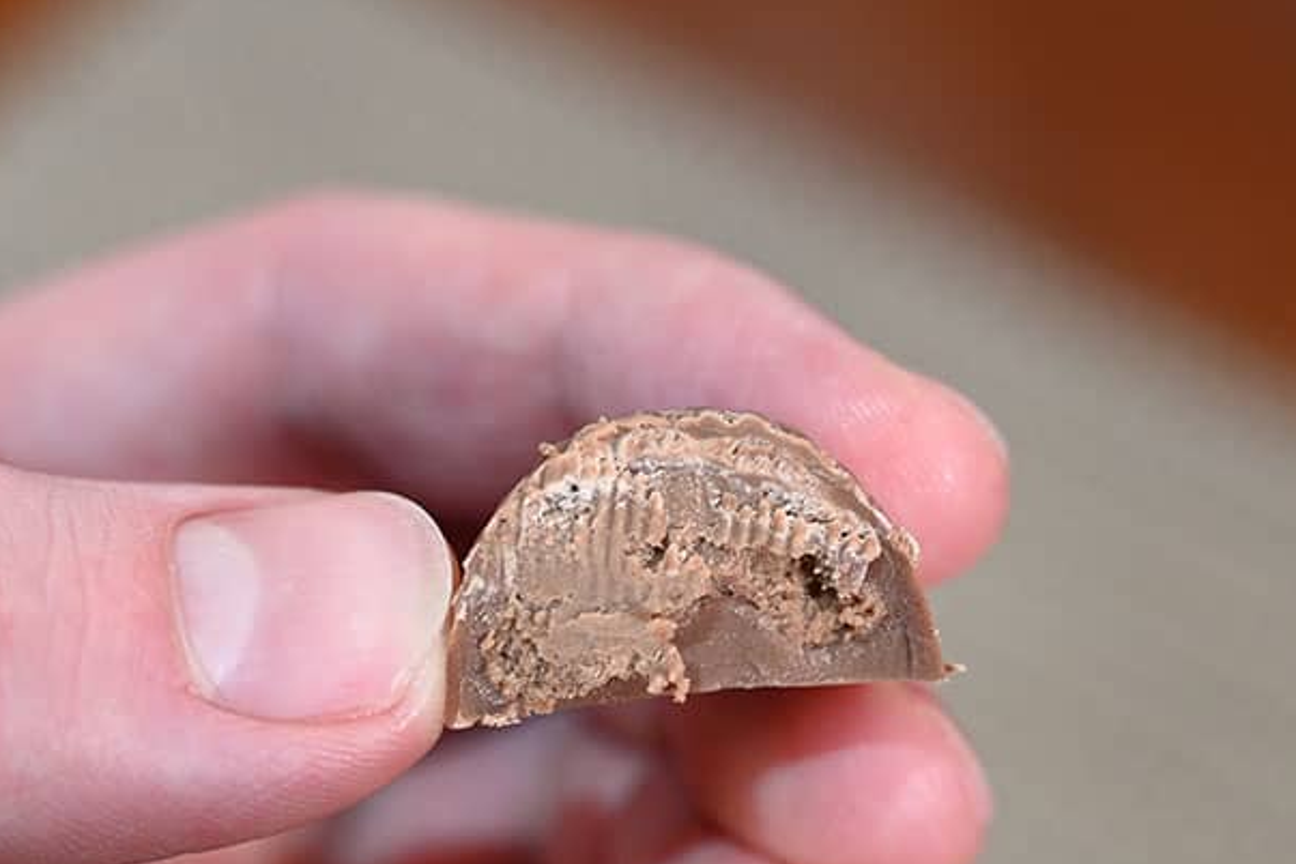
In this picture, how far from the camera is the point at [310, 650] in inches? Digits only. 7.4
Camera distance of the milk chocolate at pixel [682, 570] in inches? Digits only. 7.6
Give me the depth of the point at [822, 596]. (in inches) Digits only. 7.7
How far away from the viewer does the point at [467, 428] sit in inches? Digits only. 9.7
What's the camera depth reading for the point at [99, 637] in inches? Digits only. 7.2
